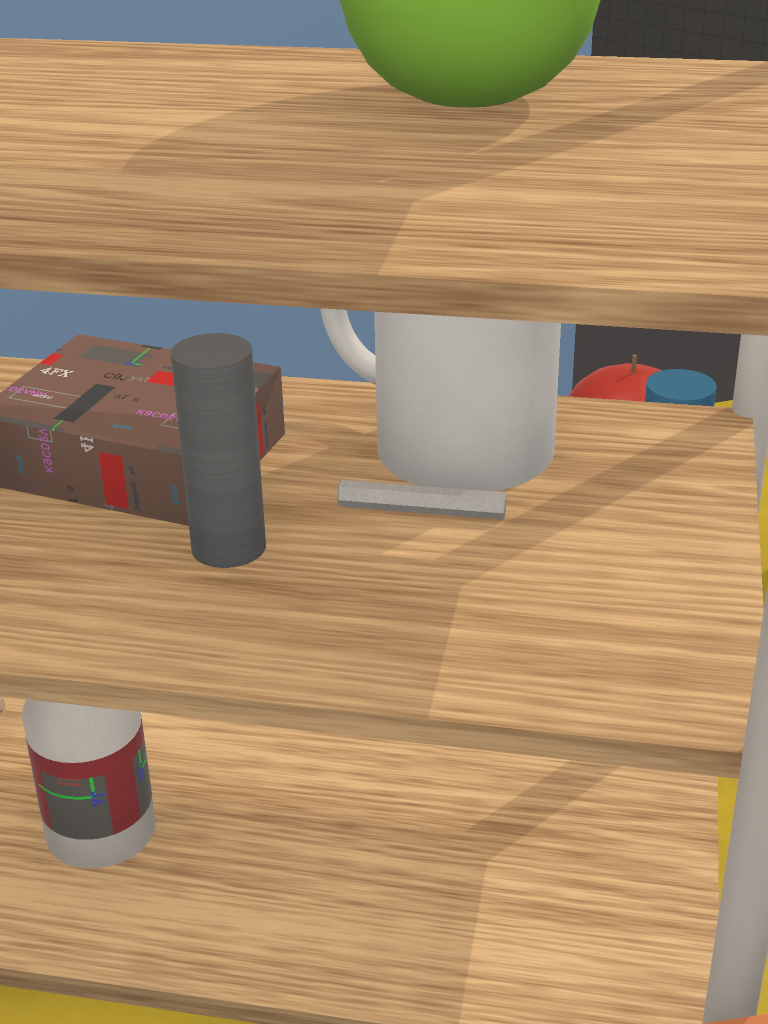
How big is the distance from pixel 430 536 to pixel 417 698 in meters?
0.09

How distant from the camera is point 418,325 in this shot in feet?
1.60

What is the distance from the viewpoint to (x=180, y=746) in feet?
1.98

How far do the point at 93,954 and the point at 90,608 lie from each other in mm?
136

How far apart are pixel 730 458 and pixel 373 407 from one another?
13.9 cm

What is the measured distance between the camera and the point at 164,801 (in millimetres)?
576

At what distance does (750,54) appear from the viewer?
12.188 ft

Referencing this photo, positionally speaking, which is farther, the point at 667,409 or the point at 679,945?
the point at 667,409

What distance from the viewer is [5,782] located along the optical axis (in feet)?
1.93

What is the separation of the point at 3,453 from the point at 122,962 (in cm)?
18.4

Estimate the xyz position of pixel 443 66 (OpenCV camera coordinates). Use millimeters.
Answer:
(17, -131, 423)

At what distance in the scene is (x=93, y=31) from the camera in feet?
3.30

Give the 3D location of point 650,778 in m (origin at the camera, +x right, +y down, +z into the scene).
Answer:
(0.107, 0.107, 0.582)

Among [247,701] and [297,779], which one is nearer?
[247,701]

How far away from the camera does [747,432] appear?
0.55 metres

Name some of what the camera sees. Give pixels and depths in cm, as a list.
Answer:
- cylinder [219, 448]: 45.3 cm
- box [109, 428]: 49.8 cm

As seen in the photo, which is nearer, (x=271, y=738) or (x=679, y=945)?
(x=679, y=945)

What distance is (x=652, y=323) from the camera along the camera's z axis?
335 mm
